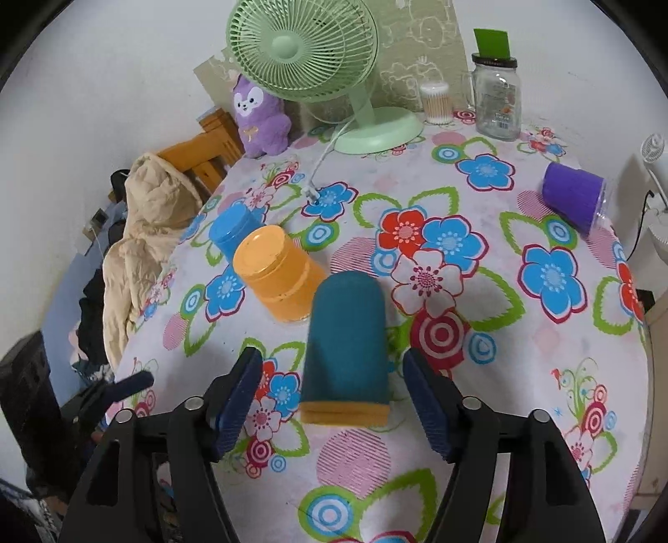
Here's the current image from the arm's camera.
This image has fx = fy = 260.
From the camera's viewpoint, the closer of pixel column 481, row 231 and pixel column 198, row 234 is pixel column 481, row 231.
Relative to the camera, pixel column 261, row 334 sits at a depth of 25.9 centimetres.
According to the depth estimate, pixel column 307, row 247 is 30.1 centimetres from the camera.
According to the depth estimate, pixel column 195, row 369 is 26.6 centimetres from the camera.
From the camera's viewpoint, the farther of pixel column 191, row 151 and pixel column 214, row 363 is pixel column 191, row 151.
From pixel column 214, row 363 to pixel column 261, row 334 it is 6.8 centimetres.
